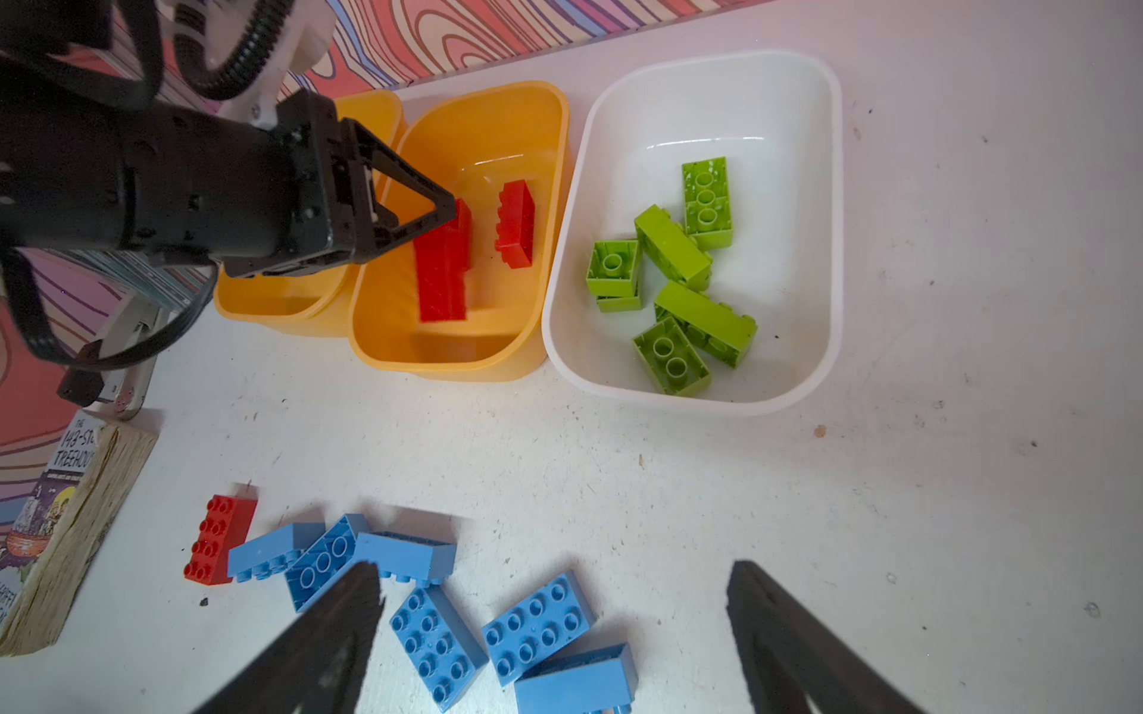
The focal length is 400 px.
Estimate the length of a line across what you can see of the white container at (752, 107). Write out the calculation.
Real size ≈ 16.3 cm
Edges: (561, 228), (842, 235)
Size in the image = √((842 - 561)² + (235 - 228)²) = 281 px
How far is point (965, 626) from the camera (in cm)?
20.0
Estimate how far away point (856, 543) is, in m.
0.22
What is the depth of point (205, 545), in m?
0.34
